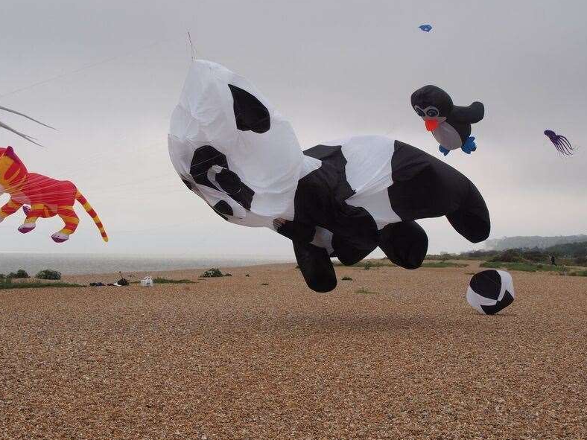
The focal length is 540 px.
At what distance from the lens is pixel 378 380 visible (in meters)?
6.45

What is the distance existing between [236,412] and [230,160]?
3459mm

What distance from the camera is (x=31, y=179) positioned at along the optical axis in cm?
1328

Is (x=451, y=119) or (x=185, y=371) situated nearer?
(x=185, y=371)

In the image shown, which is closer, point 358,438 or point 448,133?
point 358,438

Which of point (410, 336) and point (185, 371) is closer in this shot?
point (185, 371)

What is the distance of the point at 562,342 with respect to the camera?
8.80 m

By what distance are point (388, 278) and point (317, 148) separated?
14.3 m

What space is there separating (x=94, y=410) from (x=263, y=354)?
2.71 meters

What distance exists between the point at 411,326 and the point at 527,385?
3597mm

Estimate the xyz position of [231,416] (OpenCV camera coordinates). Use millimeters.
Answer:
(-611, 1932, 5330)

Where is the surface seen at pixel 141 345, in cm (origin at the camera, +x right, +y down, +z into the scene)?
(-228, 189, 813)

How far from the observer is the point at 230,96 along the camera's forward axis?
737cm

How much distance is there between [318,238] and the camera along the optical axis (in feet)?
28.4

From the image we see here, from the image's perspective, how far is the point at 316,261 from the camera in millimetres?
8617

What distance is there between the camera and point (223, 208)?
292 inches

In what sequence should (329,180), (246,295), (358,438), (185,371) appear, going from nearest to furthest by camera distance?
(358,438), (185,371), (329,180), (246,295)

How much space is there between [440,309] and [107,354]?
7715 millimetres

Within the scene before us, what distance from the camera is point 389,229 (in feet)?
30.8

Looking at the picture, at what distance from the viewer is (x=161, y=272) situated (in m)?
35.9

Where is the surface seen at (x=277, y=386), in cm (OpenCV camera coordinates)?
(-18, 191, 626)

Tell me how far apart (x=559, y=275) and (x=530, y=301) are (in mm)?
11513

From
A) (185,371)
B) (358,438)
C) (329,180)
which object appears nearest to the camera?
(358,438)
